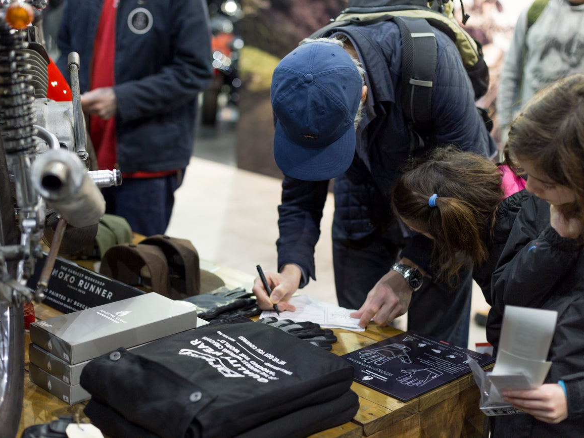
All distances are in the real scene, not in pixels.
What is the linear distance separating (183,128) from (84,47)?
0.52m

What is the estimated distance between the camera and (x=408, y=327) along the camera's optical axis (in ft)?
6.67

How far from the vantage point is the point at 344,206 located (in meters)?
2.04

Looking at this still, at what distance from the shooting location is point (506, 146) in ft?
4.37

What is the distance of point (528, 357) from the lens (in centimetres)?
102

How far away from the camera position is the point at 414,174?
1.56 meters

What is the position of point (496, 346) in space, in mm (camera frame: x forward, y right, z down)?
(1439, 466, 291)

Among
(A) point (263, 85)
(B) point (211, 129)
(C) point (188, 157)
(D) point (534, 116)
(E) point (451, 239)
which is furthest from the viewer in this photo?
(B) point (211, 129)

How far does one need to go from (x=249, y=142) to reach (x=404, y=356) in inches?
223

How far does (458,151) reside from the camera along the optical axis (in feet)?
5.34

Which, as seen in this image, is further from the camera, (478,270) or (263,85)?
(263,85)

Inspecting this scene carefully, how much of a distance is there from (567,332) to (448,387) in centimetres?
28

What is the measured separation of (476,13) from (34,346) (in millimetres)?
4104

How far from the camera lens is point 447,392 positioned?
4.40ft

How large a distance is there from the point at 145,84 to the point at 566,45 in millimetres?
1806

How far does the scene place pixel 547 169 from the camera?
3.69 feet

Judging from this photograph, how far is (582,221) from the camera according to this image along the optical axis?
1136mm

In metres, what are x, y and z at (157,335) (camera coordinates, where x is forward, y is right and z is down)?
(1.32, -0.28, 0.24)

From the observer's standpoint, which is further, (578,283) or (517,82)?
(517,82)

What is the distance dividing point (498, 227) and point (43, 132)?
101 centimetres

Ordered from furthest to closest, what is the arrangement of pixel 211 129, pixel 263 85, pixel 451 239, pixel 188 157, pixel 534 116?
pixel 211 129 → pixel 263 85 → pixel 188 157 → pixel 451 239 → pixel 534 116

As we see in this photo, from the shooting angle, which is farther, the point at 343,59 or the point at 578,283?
the point at 343,59

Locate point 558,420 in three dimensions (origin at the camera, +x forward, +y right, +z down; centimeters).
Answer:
(112, 47, 36)
